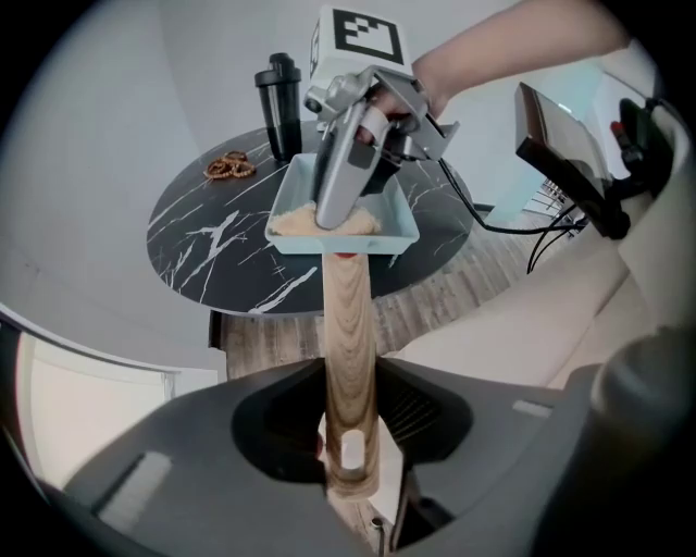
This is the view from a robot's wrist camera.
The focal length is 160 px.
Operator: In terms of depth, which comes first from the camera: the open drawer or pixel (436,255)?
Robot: I'd need a view that shows the open drawer, and this one doesn't.
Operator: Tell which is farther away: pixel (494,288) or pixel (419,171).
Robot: Pixel (494,288)
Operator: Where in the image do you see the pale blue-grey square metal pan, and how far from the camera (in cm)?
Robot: (386,242), 16.1 cm
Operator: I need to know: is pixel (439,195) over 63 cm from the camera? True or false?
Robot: False
